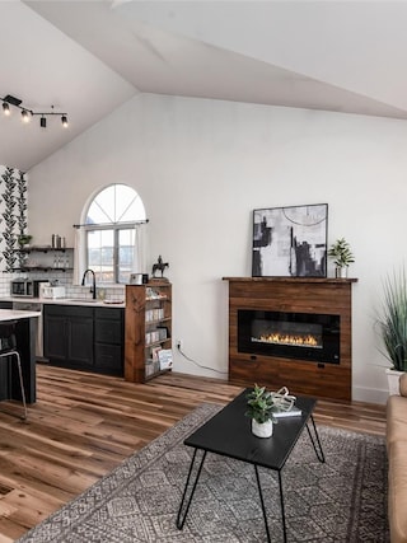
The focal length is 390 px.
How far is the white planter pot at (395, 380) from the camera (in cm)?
359.2
